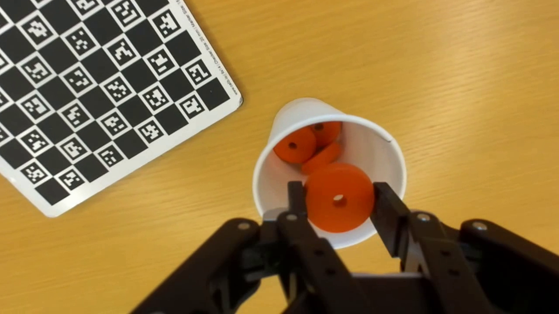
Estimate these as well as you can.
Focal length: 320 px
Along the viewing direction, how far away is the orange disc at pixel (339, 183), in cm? 16.2 centimeters or so.
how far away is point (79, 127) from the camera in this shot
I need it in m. 0.253 meters.
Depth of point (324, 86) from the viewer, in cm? I'd say 26.8 centimeters.
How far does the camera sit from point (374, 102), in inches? About 10.9 inches.
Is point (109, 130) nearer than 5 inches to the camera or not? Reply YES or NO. NO
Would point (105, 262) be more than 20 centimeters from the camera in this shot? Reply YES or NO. YES
